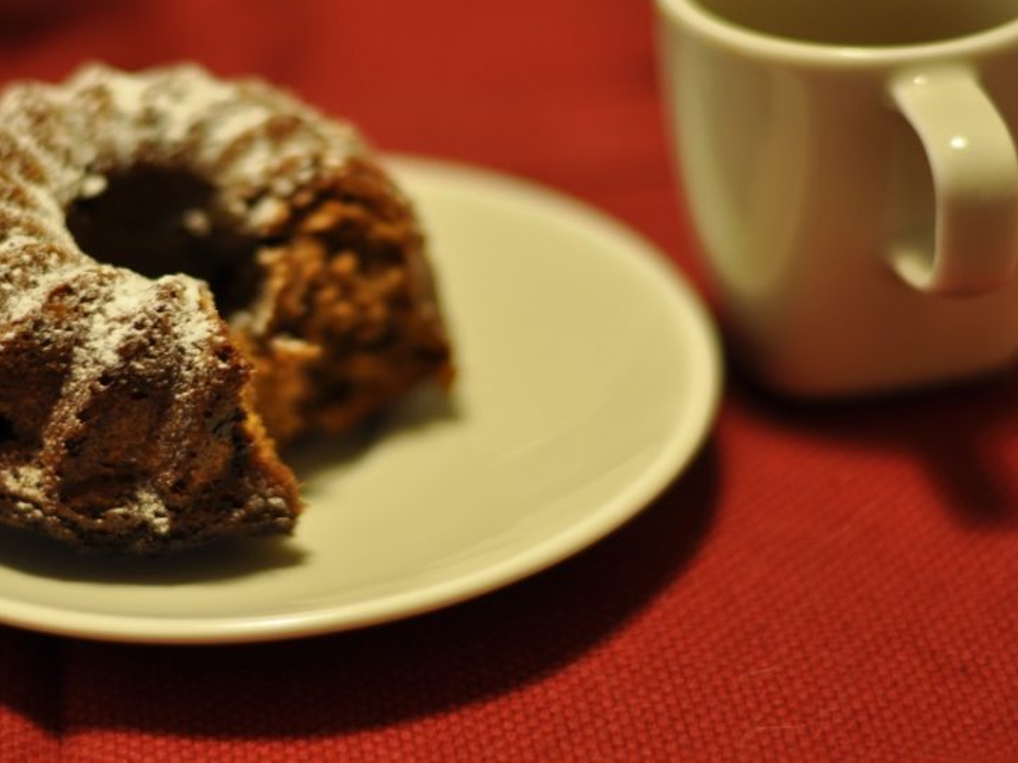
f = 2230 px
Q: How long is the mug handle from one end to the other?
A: ~4.7 cm
